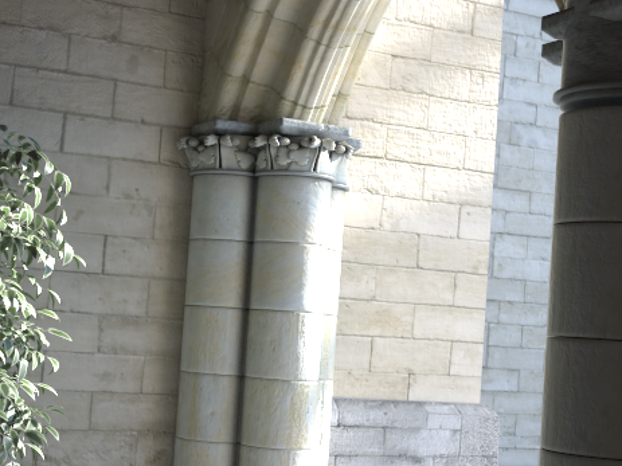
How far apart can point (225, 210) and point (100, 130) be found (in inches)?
20.2

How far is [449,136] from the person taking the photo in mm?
4799

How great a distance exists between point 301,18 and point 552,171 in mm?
3896

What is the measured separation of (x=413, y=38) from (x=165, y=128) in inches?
44.0

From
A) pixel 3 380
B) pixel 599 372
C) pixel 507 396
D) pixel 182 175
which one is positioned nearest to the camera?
pixel 599 372

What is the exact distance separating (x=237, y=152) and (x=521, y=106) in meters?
3.74

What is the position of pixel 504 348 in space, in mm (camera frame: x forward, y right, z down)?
(7320, 1161, 701)

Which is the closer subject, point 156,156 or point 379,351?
point 156,156

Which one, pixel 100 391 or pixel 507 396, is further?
pixel 507 396

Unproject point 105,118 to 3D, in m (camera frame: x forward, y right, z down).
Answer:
(4.09, -0.71, -0.40)

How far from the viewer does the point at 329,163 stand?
13.4 ft

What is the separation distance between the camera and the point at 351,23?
3.94 metres

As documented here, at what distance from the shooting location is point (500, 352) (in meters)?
7.30

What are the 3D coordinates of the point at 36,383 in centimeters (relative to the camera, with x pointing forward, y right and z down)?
(363, -85, 47)

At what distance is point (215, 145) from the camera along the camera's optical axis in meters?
4.07

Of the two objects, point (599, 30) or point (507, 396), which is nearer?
point (599, 30)

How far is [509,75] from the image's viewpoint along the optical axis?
24.3ft

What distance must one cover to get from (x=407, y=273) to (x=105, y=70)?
1425mm

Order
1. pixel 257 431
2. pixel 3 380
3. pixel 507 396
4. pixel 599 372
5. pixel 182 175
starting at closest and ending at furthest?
pixel 599 372 → pixel 3 380 → pixel 257 431 → pixel 182 175 → pixel 507 396

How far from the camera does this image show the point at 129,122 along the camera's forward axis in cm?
413

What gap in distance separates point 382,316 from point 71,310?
1247mm

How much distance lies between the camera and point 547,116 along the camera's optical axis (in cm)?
755

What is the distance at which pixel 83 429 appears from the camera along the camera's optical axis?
4003 mm
